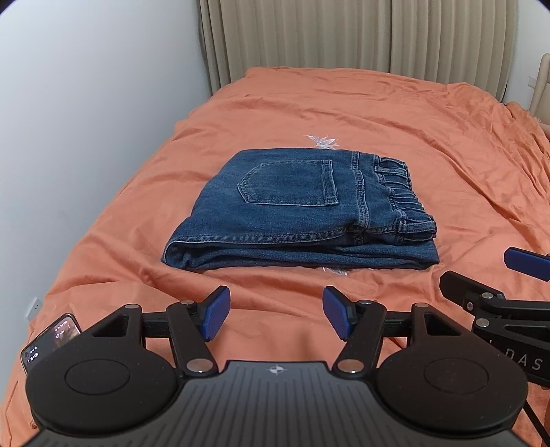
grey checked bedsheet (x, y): not in frame
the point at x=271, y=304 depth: 0.234 meters
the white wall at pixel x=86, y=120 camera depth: 0.692 meters
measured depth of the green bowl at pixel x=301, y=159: not in frame
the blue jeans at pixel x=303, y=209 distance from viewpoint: 0.267 meters
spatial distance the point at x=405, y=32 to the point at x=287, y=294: 1.849 meters
